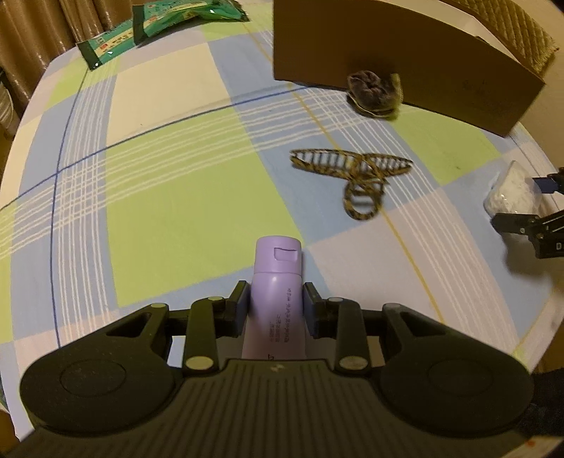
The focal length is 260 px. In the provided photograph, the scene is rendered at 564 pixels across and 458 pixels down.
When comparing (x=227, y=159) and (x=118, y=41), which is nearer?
(x=227, y=159)

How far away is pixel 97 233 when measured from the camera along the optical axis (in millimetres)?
181

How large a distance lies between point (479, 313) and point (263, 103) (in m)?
0.28

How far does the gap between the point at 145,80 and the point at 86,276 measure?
0.25 m

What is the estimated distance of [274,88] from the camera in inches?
10.10

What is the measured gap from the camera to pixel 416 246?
0.18 meters

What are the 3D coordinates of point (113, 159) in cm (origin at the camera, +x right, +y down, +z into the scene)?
(-16.0, -6.4, 21.3)

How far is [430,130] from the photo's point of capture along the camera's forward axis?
0.786 ft

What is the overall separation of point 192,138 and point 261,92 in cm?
9.0

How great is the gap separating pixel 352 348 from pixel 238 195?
0.499 feet

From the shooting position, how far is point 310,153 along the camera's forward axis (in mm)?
213

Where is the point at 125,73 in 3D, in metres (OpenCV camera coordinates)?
(-0.218, -0.217, 0.281)

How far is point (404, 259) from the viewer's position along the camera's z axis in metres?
0.18

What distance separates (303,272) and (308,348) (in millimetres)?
51

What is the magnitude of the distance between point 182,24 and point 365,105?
1.231 ft

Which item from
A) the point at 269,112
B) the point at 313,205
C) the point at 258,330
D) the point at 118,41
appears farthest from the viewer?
the point at 118,41

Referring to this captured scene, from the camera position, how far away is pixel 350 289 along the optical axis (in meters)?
0.17

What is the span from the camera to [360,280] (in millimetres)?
170

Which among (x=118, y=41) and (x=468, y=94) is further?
(x=118, y=41)

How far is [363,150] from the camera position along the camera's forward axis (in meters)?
0.22

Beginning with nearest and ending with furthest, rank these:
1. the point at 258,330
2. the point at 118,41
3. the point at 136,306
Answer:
the point at 258,330, the point at 136,306, the point at 118,41

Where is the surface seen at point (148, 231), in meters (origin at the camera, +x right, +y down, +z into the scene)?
(-0.099, 0.005, 0.183)

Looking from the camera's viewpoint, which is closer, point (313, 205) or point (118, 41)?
point (313, 205)
